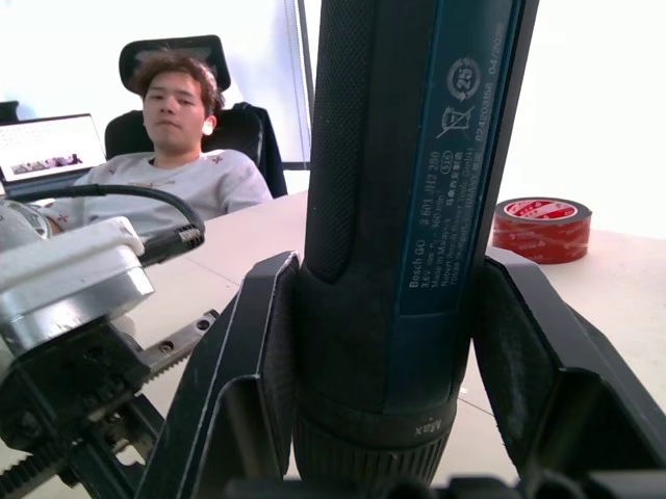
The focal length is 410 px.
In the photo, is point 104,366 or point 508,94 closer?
point 508,94

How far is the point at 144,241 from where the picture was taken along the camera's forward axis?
0.462ft

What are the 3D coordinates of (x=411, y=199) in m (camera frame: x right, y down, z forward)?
(0.012, -0.007, 0.065)

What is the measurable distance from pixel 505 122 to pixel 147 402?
0.154 metres

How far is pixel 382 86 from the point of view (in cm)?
6.2

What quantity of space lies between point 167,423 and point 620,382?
6.3cm

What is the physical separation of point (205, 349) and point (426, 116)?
4.9 cm

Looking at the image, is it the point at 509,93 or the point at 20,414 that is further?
the point at 20,414

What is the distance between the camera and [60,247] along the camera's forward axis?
0.114 metres

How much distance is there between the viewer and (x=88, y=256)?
11.7 centimetres

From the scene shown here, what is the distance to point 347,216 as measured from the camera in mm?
69

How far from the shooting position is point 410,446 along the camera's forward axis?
8.3 centimetres

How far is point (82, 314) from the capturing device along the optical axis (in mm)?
114

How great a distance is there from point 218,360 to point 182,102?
43.19 inches

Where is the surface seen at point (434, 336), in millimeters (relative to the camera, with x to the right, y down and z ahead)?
(18, 17, 75)

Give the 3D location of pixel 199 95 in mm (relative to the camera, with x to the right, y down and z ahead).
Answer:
(-345, -383, 1046)

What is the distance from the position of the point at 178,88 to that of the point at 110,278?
3.385 ft

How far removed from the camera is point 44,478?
0.145 meters

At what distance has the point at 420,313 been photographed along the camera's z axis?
72 mm

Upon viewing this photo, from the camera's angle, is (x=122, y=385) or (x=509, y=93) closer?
(x=509, y=93)
